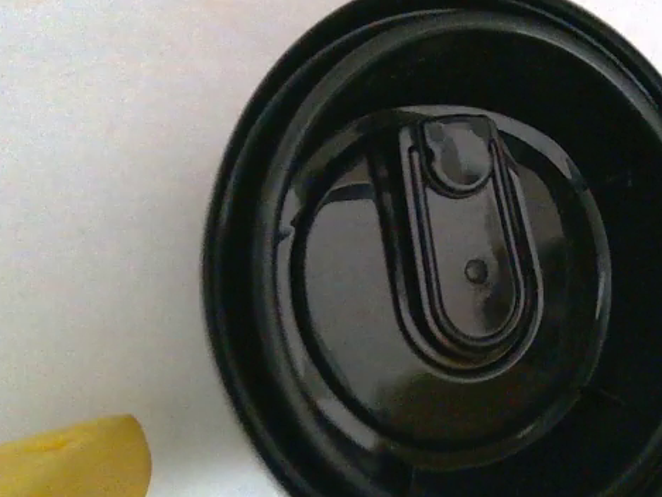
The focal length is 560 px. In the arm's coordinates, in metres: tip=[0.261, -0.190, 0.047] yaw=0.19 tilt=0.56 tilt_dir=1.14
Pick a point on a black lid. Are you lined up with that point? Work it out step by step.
Black lid: at (467, 259)
Where the gripper would land: (410, 429)
Gap right in the image ≈ 0.011 m
Gap up in the image ≈ 0.031 m
Image right, in the arm's axes = (cos(yaw), sin(yaw)) = (cos(0.19), sin(0.19)) = (0.982, 0.189)
Image up, in the arm's axes = (-sin(yaw), cos(yaw)) = (-0.189, 0.982)
Move = gap right · image right + gap up · image up = 0.011 · (0.982, 0.189) + 0.031 · (-0.189, 0.982) = (0.005, 0.033) m
Goal = tip + move = (0.261, -0.190) + (0.005, 0.033) = (0.266, -0.157) m
Distance to move = √(0.005² + 0.033²) = 0.033 m
Lined up (within 0.02 m)? 0.033 ≥ 0.02, so no
